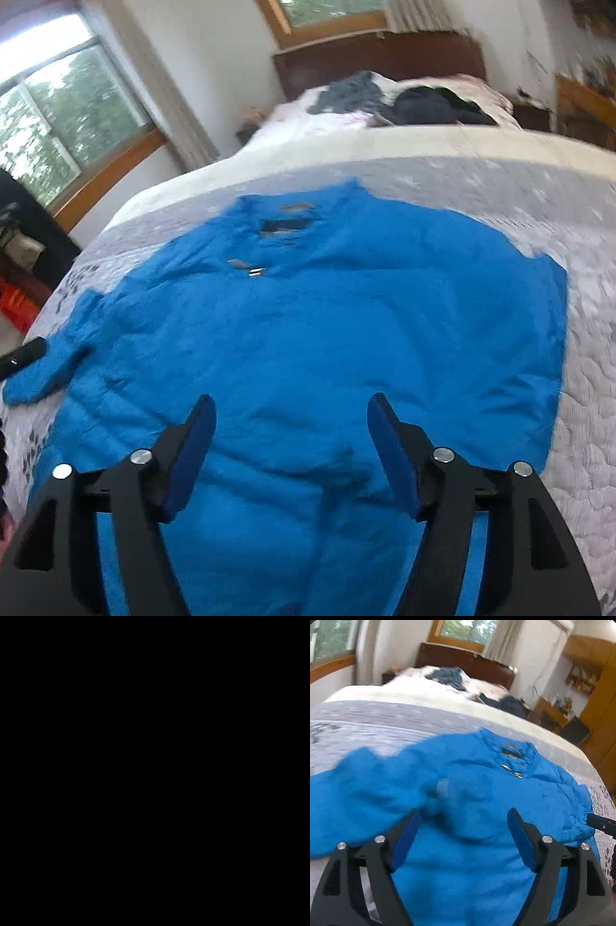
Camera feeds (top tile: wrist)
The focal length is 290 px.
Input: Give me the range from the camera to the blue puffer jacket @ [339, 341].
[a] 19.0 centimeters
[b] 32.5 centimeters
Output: a
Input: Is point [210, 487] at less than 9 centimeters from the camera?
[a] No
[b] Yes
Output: a
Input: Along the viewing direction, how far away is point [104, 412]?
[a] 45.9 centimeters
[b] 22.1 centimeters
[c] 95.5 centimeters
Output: b
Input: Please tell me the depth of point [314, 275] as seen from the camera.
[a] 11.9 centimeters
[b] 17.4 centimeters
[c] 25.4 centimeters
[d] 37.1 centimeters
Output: c
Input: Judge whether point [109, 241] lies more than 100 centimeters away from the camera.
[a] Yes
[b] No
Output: b
